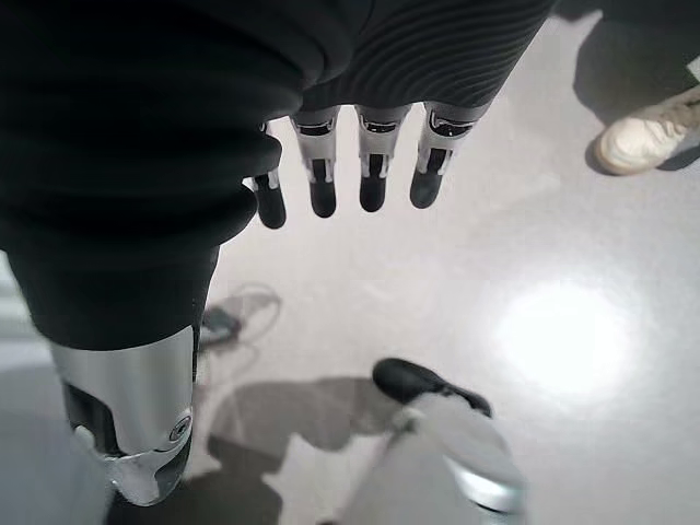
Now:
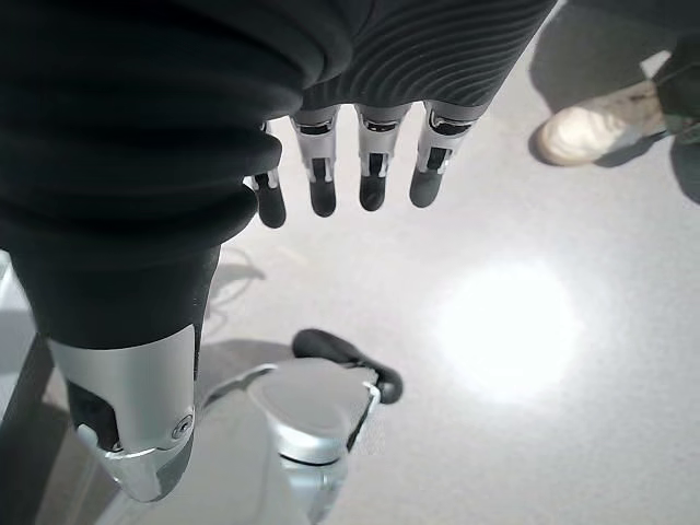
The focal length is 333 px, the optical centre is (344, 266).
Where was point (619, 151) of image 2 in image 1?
[682, 154]
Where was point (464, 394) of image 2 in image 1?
[556, 413]
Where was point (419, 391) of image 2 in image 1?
[506, 413]
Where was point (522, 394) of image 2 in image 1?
[617, 408]
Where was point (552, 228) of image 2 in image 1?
[623, 236]
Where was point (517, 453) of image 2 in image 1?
[621, 470]
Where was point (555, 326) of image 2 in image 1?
[642, 335]
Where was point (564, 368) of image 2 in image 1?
[658, 377]
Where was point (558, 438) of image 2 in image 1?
[662, 451]
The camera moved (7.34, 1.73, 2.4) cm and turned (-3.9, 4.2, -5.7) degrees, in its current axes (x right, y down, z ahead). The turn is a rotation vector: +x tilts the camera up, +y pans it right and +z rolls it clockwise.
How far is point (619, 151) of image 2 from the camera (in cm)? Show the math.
Match in image 1: (682, 154)
Lens distortion: small
Without the rotation = (682, 154) rotated by (3.9, -4.2, 5.7) degrees = (652, 169)
Shift in x = 652 - 619 = 33 px
Pixels from centre = 652 - 344 = 308 px
Depth = (focal length * move right - pixels from centre * move ahead) / shift = (333 * 7.34 - 308 * 2.4) / 33 = (2444.22 - 739.2) / 33 = 1705.02 / 33 = 51.7 cm
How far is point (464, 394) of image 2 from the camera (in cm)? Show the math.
Match in image 1: (556, 413)
Lens distortion: small
Without the rotation = (556, 413) rotated by (3.9, -4.2, 5.7) degrees = (505, 399)
Shift in x = 505 - 464 = 41 px
Pixels from centre = 505 - 344 = 161 px
Depth = (focal length * move right - pixels from centre * move ahead) / shift = (333 * 7.34 - 161 * 2.4) / 41 = (2444.22 - 386.4) / 41 = 2057.82 / 41 = 50.2 cm
